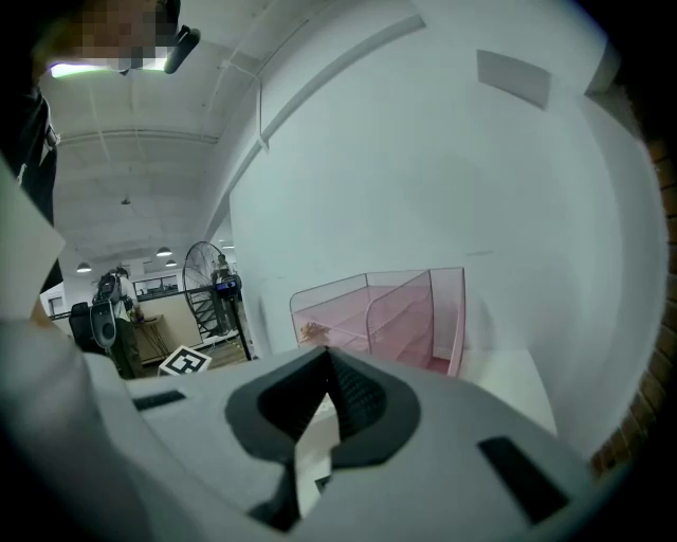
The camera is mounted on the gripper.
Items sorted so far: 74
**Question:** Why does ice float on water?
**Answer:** Ice is less dense than liquid water, so it floats.

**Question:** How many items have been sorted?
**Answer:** 74 items

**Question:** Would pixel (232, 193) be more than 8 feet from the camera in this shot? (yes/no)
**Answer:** no

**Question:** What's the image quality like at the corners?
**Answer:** Dark, with heavy vignetting

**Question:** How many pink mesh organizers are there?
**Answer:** One

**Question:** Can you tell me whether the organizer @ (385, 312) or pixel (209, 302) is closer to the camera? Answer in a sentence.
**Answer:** Of the two, the organizer @ (385, 312) and pixel (209, 302), the one nearest the camera is the organizer @ (385, 312).

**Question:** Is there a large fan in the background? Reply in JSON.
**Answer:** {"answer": "yes"}

